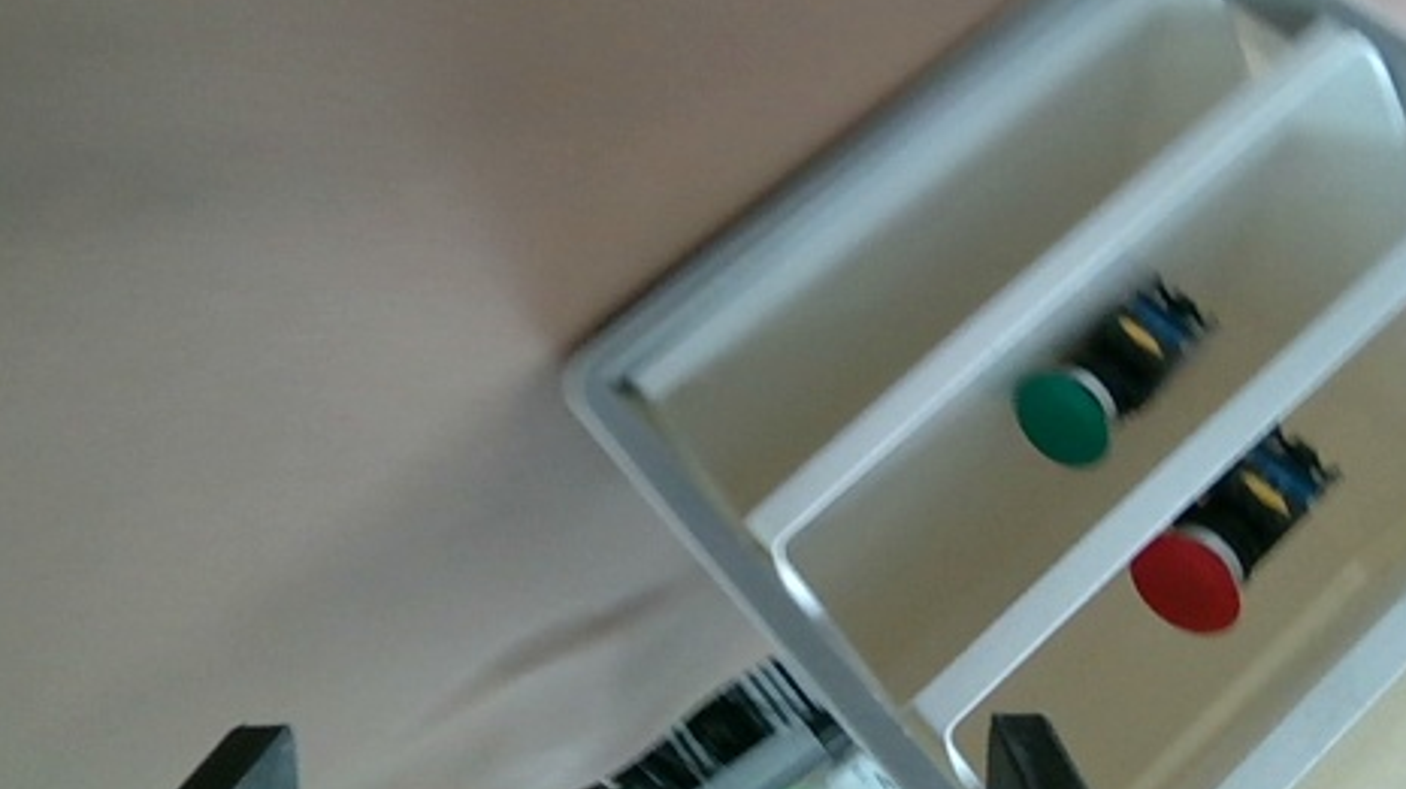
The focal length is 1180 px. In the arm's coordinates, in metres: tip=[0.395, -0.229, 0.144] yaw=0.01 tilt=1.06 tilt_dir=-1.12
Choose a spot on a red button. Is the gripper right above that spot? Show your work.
Red button: pixel (1186, 578)
Going straight down, the gripper lands at: (202, 111)
Error right in the image ≈ 0.192 m
Error up in the image ≈ -0.215 m
Image right, in the arm's axes = (cos(yaw), sin(yaw)) = (cos(0.01), sin(0.01)) = (1.000, 0.010)
Image up, in the arm's axes = (-sin(yaw), cos(yaw)) = (-0.010, 1.000)
Move = error right · image right + error up · image up = 0.192 · (1.000, 0.010) + (-0.215) · (-0.010, 1.000) = (0.194, -0.213) m
Goal = tip + move = (0.395, -0.229) + (0.194, -0.213) = (0.589, -0.442) m
Distance to move = √(0.194² + (-0.213)²) = 0.288 m
Lined up (within 0.02 m)? 0.288 ≥ 0.02, so no
